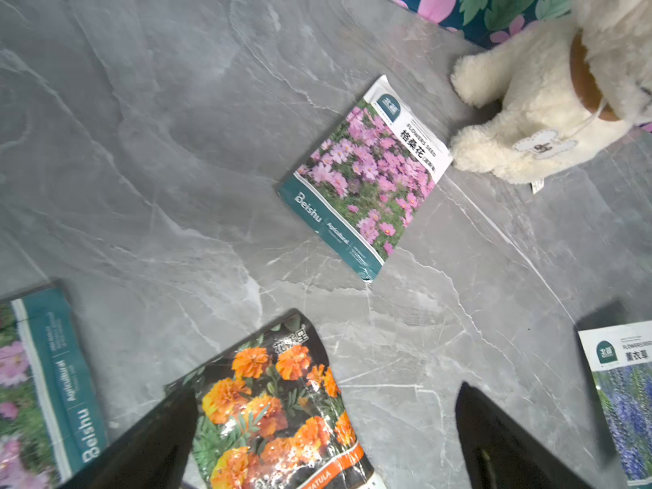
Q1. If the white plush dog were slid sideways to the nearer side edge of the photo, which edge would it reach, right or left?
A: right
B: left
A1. A: right

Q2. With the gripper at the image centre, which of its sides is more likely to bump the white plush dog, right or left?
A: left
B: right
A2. B: right

